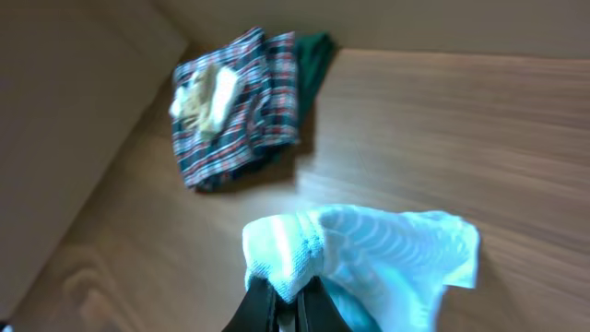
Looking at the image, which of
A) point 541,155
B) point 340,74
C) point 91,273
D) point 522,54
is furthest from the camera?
point 91,273

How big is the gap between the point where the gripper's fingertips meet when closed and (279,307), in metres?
0.02

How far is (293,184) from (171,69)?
0.54 metres

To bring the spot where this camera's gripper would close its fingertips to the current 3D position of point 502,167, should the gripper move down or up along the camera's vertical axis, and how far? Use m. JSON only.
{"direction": "up", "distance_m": 0.032}

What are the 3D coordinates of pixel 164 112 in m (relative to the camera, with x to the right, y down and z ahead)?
(-0.309, -0.128, 0.721)

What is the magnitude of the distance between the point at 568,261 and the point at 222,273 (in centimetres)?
41.3

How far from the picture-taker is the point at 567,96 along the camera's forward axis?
0.34m

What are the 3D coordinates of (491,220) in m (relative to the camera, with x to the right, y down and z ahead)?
(0.219, 0.061, 0.325)

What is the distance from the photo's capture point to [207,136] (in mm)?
458

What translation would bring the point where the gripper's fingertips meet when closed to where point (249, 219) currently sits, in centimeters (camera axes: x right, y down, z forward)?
(-6.7, 5.2, 37.7)

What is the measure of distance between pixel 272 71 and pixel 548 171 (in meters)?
0.39

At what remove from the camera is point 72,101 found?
0.64m

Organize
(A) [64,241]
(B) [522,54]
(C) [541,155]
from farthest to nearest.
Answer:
(A) [64,241]
(B) [522,54]
(C) [541,155]

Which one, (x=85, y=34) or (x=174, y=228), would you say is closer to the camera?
(x=174, y=228)

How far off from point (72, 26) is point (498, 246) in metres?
0.81

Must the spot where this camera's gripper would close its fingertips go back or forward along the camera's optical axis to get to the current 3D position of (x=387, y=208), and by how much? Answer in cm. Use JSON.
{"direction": "forward", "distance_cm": 28.7}

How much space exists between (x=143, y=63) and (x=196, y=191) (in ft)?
1.28

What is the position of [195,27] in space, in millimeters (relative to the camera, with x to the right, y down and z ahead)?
(-228, -327, 706)

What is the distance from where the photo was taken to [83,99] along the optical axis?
653 millimetres

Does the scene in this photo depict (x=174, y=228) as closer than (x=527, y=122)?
No

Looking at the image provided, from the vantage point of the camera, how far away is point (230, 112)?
47.0 centimetres

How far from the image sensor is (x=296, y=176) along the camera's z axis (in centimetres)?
46.8

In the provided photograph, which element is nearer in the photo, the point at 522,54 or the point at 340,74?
the point at 522,54

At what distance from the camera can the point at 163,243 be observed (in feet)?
1.76

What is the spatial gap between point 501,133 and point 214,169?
1.289 ft

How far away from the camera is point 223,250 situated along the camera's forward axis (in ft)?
1.54

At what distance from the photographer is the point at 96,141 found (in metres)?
0.70
